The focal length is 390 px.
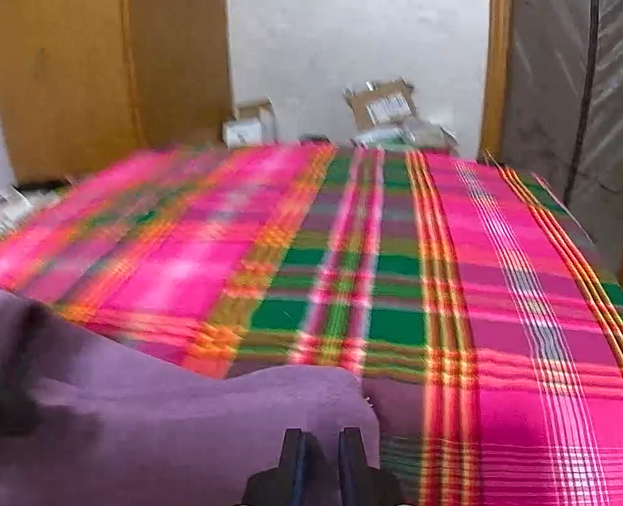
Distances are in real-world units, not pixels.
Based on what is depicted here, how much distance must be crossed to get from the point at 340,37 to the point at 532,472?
4.672ft

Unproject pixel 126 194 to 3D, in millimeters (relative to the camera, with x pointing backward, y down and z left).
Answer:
(-510, -95, 264)

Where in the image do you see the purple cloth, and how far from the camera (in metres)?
(151, 451), 0.126 metres

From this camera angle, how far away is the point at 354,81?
1.316 m

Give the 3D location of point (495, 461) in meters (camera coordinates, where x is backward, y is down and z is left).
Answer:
(-0.148, 0.095, -0.089)

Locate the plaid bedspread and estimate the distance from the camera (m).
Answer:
(516, 375), 0.195 m

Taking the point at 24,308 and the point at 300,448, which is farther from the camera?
the point at 24,308

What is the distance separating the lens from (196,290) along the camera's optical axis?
0.283 meters

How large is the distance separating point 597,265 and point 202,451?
379 millimetres

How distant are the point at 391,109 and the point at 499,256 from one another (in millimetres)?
978

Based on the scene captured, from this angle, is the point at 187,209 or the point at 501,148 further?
the point at 501,148

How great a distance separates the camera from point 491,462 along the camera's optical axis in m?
0.148

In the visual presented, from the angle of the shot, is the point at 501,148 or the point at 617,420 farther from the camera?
the point at 501,148

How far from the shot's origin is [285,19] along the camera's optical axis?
126.2cm

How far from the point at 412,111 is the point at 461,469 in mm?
1169

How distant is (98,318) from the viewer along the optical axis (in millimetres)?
260

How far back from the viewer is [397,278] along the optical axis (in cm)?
28.5

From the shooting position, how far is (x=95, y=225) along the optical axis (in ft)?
1.386

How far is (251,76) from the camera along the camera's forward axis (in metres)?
1.423
